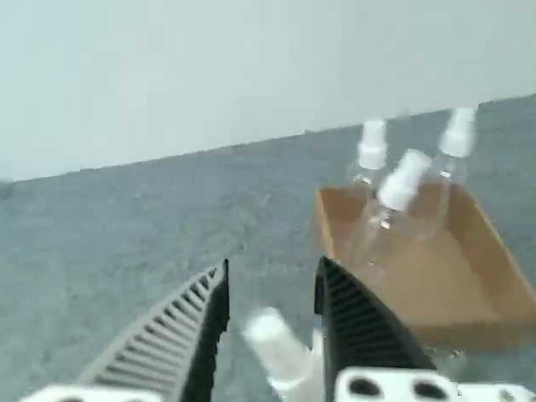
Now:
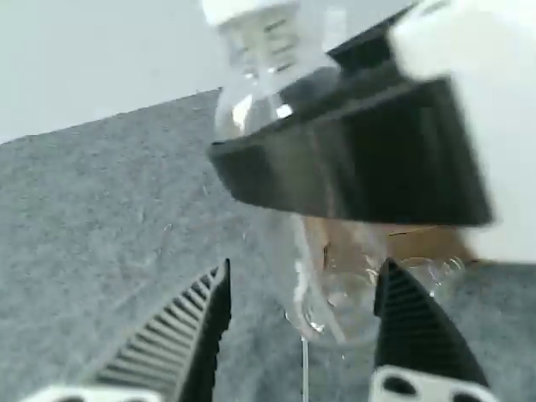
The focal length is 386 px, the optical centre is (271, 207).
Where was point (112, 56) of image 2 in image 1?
[175, 108]
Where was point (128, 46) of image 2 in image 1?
[191, 102]
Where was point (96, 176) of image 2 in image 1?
[150, 217]
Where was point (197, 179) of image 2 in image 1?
[238, 233]
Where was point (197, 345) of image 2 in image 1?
on the gripper
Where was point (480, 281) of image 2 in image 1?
[479, 373]
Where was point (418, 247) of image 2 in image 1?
[428, 338]
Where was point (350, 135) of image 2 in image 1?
moved
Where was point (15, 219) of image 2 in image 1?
[78, 249]
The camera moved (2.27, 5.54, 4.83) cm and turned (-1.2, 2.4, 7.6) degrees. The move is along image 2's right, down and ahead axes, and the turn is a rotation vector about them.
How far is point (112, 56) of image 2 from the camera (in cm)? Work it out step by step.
Same point in image 1: (175, 108)
Lens distortion: small
Without the rotation = (175, 108) rotated by (1.2, -2.4, -7.6) degrees = (144, 113)
Disparity in y = 113 - 56 = 57 px
Pixels from centre = 113 - 207 = -94 px
Depth = (focal length * move down - pixels from centre * move ahead) / disparity = (386 * 5.54 - (-94) * 4.83) / 57 = (2138.44 - (-454.02)) / 57 = 2592.46 / 57 = 45.5 cm
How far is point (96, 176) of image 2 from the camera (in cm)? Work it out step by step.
Same point in image 1: (150, 217)
Lens distortion: small
Without the rotation = (150, 217) rotated by (1.2, -2.4, -7.6) degrees = (134, 226)
Disparity in y = 226 - 176 = 50 px
Pixels from centre = 226 - 207 = 19 px
Depth = (focal length * move down - pixels from centre * move ahead) / disparity = (386 * 5.54 - 19 * 4.83) / 50 = (2138.44 - 91.77) / 50 = 2046.67 / 50 = 40.9 cm
